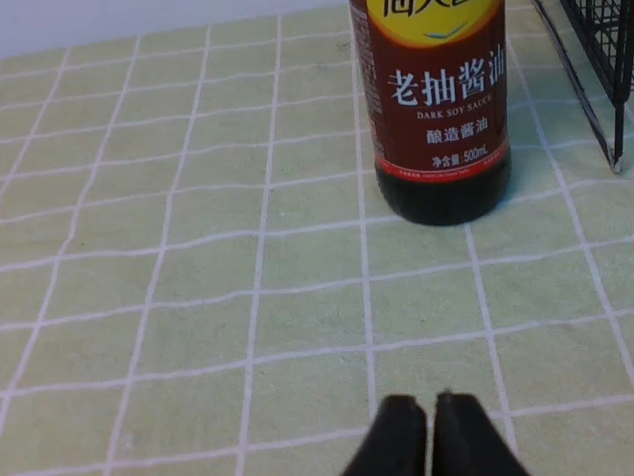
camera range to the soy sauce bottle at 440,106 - 12.4 inches
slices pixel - no slices in this image
